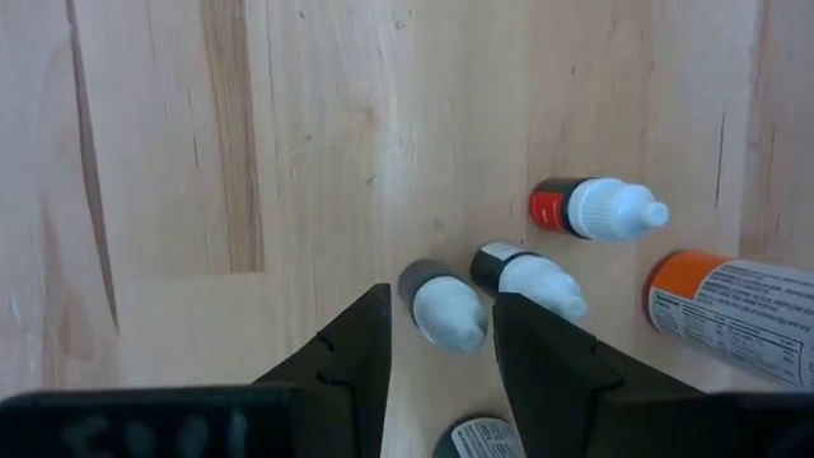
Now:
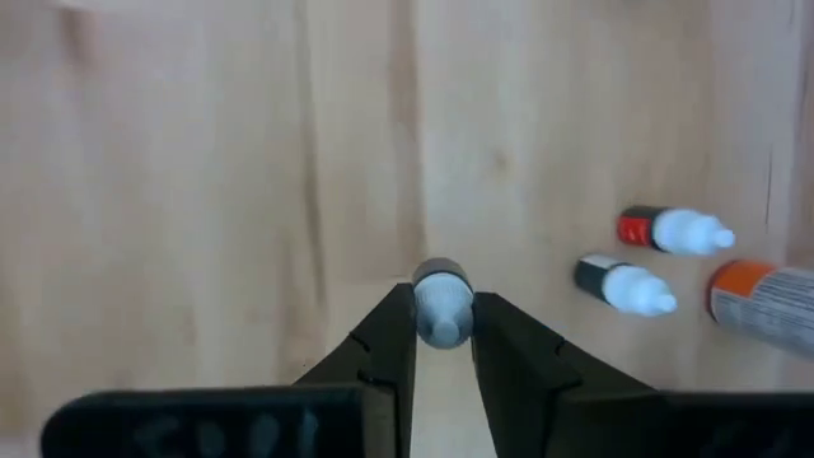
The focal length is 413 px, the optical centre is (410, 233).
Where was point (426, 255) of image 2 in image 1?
[260, 243]
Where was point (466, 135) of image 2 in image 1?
[317, 75]
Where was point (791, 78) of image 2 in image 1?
[745, 23]
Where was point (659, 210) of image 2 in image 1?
[579, 181]
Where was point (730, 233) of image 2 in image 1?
[663, 206]
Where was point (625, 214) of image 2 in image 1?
[537, 189]
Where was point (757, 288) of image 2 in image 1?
[702, 286]
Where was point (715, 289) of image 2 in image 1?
[654, 289]
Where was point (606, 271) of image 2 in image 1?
[503, 263]
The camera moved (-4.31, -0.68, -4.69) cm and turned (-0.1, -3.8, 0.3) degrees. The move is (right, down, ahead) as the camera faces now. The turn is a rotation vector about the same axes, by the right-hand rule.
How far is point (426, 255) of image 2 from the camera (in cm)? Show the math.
Match in image 1: (260, 243)
Lens distortion: small
With the camera's turn undone = (260, 243) rotated by (0.1, 3.8, -0.3) degrees = (290, 243)
Shift in x = 290 − 426 = -136 px
Pixels from centre = 290 − 410 = -120 px
Depth = (focal length × move right − pixels from centre × move ahead) / shift = (413 × (-4.31) − (-120) × (-4.69)) / (-136) = (-1780.03 − 562.8) / (-136) = -2342.83 / (-136) = 17.2 cm
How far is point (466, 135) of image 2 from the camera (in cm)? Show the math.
Match in image 1: (317, 75)
Lens distortion: small
With the camera's turn undone = (317, 75) rotated by (0.1, 3.8, -0.3) degrees = (345, 77)
Shift in x = 345 − 466 = -121 px
Pixels from centre = 345 − 410 = -65 px
Depth = (focal length × move right − pixels from centre × move ahead) / shift = (413 × (-4.31) − (-65) × (-4.69)) / (-121) = (-1780.03 − 304.85) / (-121) = -2084.88 / (-121) = 17.2 cm
